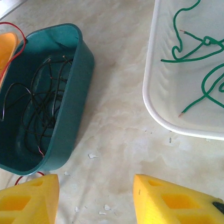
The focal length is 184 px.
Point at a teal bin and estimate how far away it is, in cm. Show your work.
Position in the image: (83, 65)
Endpoints: (17, 174), (70, 23)
Apparent size = sqrt((70 - 17)**2 + (174 - 23)**2) = 160 px
Real size ~ 23.8 cm
Depth = focal length * real size / apparent size = 184 * 23.8 / 160 = 27.4 cm
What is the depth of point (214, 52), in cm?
22.9
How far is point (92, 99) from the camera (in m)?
0.307
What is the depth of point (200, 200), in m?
0.065
